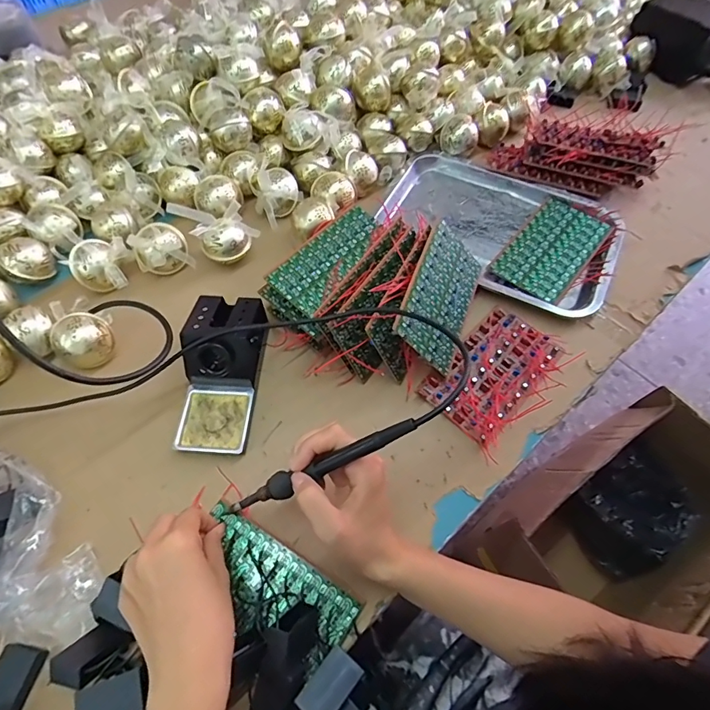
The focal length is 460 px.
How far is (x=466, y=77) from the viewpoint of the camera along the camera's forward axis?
73.9 centimetres

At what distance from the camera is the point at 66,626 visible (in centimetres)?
38.2

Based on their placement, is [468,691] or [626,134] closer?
[468,691]

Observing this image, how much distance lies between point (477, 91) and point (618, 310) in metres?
0.395

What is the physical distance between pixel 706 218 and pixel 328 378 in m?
0.705

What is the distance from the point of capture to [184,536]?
13.00 inches

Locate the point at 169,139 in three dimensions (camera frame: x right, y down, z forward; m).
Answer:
(-0.238, -0.276, 0.586)

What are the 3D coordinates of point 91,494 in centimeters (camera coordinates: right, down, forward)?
(-26.0, 13.7, 45.0)

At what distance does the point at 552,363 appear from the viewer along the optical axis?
19.70 inches

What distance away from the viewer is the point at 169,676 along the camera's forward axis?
294mm

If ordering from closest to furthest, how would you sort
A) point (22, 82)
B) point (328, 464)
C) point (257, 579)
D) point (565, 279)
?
1. point (328, 464)
2. point (257, 579)
3. point (565, 279)
4. point (22, 82)

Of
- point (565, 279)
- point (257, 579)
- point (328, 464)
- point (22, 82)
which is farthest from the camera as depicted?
point (22, 82)

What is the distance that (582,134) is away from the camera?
0.634 m

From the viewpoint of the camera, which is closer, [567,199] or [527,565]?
[567,199]

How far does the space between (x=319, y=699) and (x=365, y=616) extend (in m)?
0.074

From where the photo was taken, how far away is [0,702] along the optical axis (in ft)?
1.154

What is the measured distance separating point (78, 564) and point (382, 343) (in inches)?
13.43

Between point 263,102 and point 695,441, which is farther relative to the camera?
point 695,441

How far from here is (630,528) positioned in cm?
100.7

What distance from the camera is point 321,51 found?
646mm

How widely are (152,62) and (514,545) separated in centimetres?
95.1

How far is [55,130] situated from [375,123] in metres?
0.432

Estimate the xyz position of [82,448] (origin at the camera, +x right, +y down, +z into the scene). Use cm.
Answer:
(-28.6, 9.8, 47.8)
